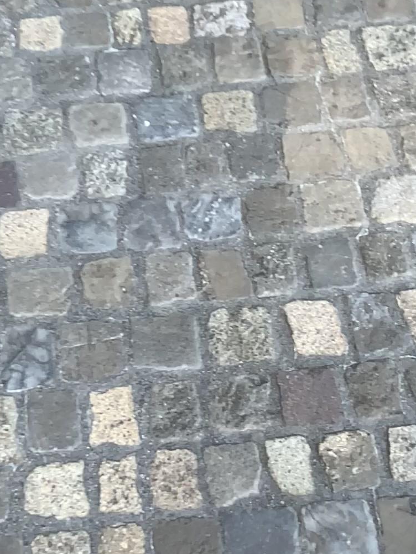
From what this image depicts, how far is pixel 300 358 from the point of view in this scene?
1372 millimetres

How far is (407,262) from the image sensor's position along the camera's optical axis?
1456mm

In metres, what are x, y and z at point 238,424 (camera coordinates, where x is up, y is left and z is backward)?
(-0.22, -0.04, -1.31)

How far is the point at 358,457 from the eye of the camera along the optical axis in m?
1.30

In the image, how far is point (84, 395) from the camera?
1.32 meters

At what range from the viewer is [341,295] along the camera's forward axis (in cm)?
142

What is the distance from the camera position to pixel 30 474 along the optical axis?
1.26 metres

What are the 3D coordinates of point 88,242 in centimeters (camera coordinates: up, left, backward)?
(6, 19, -143)

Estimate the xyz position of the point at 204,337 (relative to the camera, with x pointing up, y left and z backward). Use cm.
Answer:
(-9, 1, -137)

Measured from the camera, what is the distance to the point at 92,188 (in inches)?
58.2

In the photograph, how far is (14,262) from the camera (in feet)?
4.62

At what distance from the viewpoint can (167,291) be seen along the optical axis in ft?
4.60
